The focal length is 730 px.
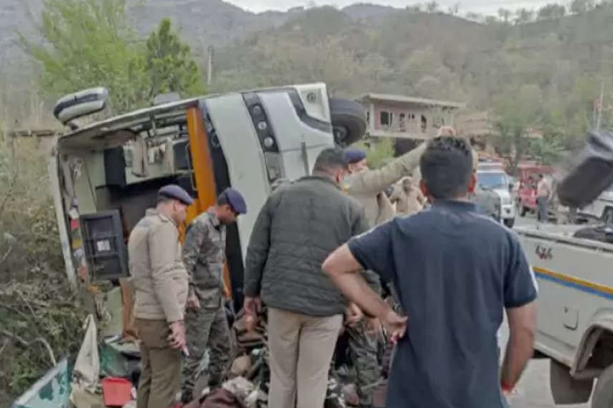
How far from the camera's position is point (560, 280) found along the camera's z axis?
14.8ft

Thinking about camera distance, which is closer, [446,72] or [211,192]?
[211,192]

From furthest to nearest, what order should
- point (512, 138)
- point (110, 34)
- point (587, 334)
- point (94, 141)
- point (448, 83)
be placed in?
point (448, 83), point (512, 138), point (110, 34), point (94, 141), point (587, 334)

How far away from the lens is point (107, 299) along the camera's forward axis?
6759 mm

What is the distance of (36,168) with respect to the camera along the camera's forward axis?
306 inches

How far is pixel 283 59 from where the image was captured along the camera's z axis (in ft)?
183

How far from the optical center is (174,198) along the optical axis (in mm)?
4622

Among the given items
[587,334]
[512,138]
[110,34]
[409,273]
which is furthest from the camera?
[512,138]

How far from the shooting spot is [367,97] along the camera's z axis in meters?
43.6

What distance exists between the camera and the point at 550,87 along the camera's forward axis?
221ft

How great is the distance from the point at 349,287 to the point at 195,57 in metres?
20.8

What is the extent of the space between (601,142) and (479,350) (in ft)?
9.03

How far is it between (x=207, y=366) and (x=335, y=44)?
68.1 metres

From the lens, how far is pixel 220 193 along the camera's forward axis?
582cm

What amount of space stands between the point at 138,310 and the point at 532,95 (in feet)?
200

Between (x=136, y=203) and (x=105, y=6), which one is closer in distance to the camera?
(x=136, y=203)

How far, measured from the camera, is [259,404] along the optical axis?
462 centimetres

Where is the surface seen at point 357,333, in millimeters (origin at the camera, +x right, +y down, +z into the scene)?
(336, 857, 4838)

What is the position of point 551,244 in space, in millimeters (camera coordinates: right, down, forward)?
(1567, 257, 4661)

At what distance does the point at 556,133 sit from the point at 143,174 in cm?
4485

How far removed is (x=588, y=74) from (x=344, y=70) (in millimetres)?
22343

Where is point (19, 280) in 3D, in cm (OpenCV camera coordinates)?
(-244, 65, 620)
